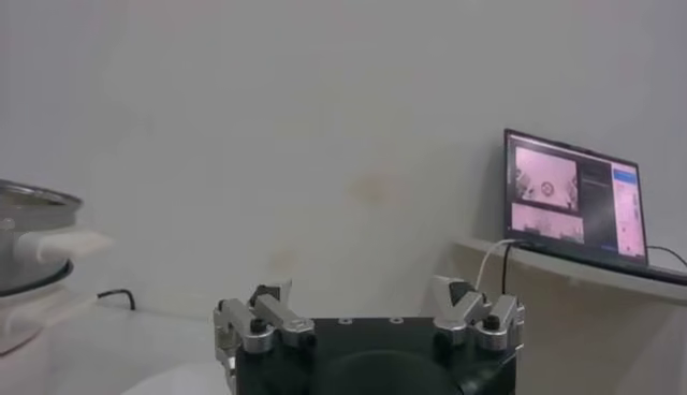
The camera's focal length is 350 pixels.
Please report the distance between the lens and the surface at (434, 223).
30.7 inches
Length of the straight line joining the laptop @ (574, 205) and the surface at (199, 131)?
32.1 inches
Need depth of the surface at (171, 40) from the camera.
27.1 inches
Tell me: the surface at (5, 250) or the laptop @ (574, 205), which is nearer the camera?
the surface at (5, 250)
